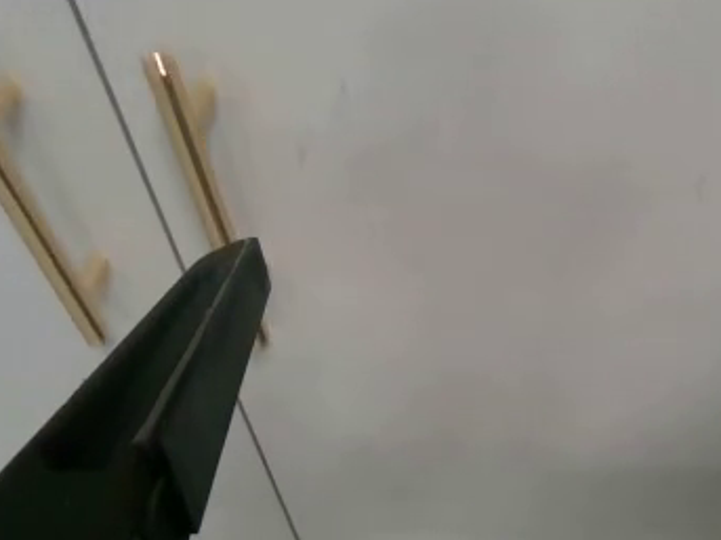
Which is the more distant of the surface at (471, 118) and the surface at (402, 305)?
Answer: the surface at (402, 305)
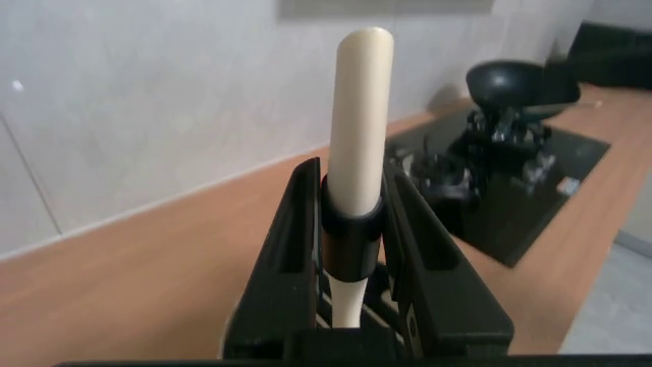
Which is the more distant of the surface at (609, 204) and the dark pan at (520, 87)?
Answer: the dark pan at (520, 87)
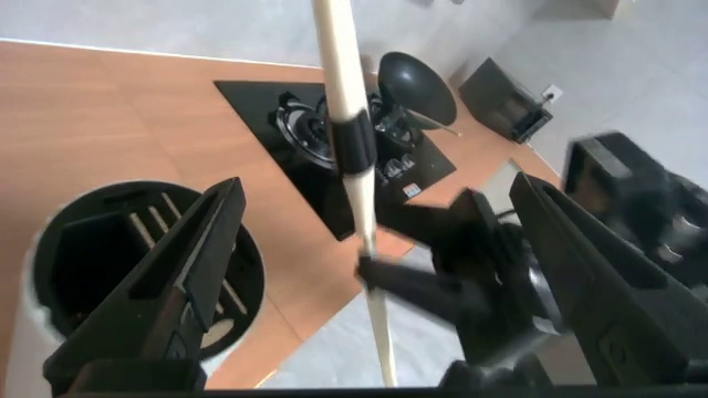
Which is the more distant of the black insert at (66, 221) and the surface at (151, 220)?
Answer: the surface at (151, 220)
